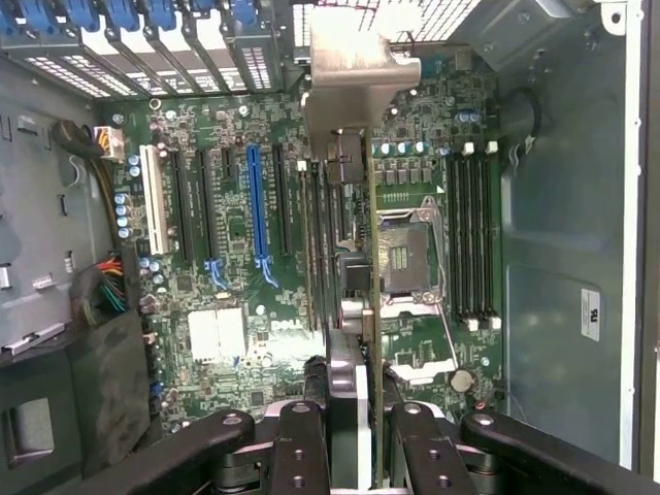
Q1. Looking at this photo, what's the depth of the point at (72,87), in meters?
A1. roughly 0.280 meters

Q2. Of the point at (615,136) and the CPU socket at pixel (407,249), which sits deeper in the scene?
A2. the CPU socket at pixel (407,249)

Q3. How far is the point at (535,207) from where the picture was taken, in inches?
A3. roughly 11.7 inches

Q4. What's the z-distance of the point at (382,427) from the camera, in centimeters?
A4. roughly 11.3 centimeters

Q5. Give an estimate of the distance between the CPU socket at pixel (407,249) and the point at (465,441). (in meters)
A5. roughly 0.255 meters

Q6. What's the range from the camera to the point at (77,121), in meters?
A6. roughly 0.295 meters

